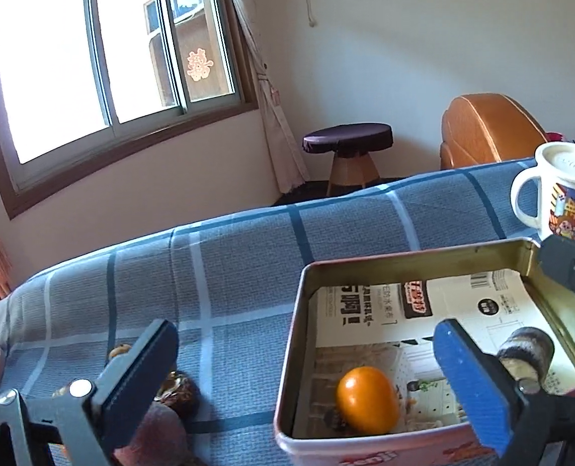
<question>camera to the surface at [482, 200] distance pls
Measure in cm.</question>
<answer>It's roughly 29.2cm from the lens.</answer>
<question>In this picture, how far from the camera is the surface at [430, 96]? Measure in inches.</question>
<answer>77.9in or so.</answer>
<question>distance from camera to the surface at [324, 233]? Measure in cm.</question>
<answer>Somewhere near 29.5cm.</answer>
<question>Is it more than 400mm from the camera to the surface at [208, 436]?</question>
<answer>No</answer>
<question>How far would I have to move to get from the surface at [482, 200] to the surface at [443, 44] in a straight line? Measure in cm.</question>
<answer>The distance is about 218.7cm.</answer>
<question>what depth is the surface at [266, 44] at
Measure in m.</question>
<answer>Looks like 2.173m.</answer>
